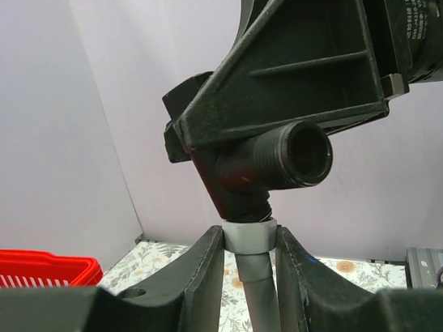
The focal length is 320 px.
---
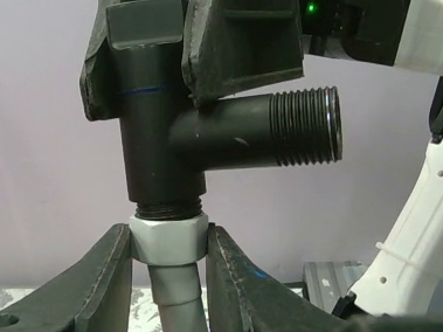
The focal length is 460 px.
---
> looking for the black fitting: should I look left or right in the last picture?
right
